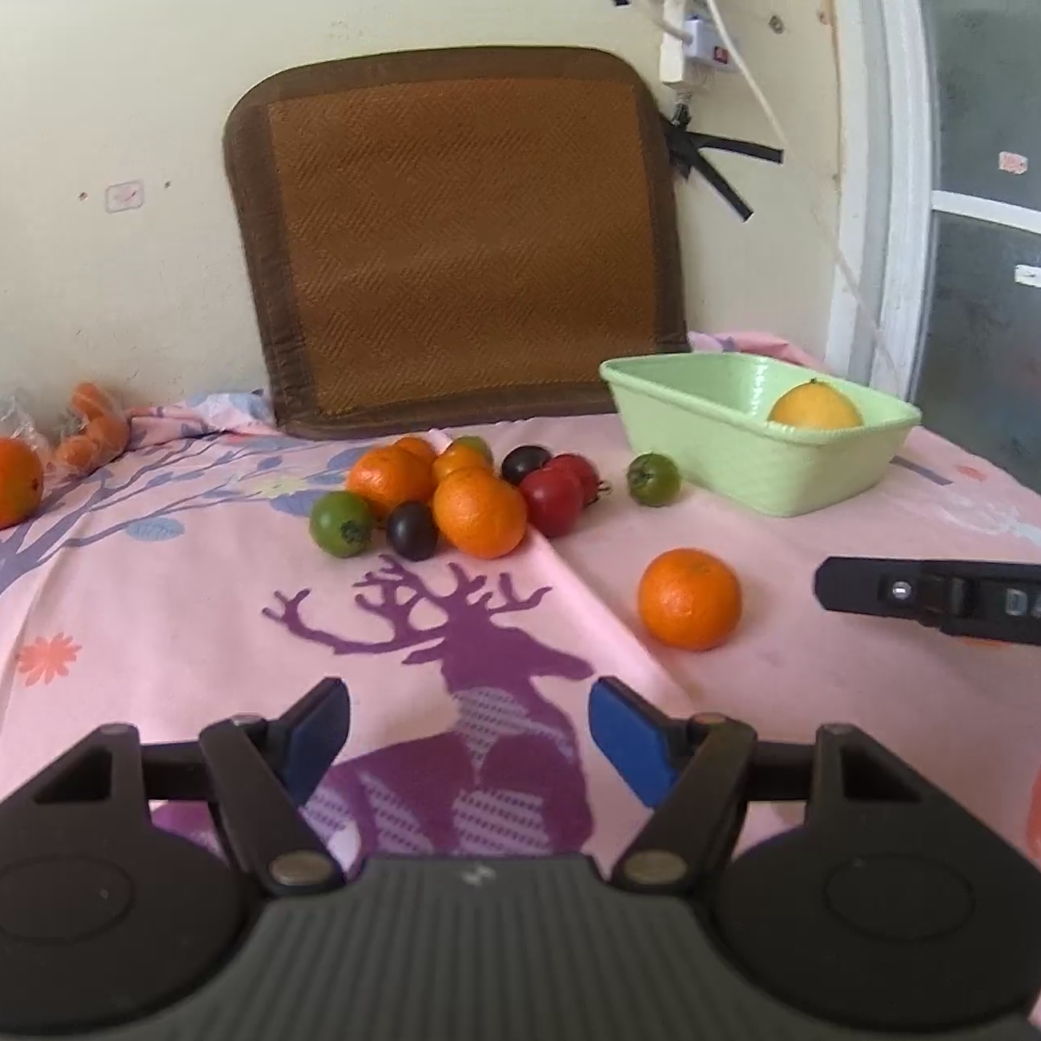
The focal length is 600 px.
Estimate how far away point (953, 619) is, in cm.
11.7
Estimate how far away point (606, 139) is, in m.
0.436
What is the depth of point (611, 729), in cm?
12.4
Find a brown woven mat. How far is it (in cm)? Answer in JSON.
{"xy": [464, 241], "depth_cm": 45.8}
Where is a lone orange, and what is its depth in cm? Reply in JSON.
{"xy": [689, 597], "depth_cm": 19.3}
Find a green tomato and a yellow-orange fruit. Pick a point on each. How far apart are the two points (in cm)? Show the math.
Green tomato: at (653, 479), depth ≈ 29.2 cm
Yellow-orange fruit: at (813, 405), depth ≈ 29.7 cm
Offset across the image ≈ 11.5 cm
Depth offset = 29.7 − 29.2 = 0.5 cm
Straight-line distance = √(offset across the image² + depth offset²) = √(11.5² + 0.5²) = 11.5 cm
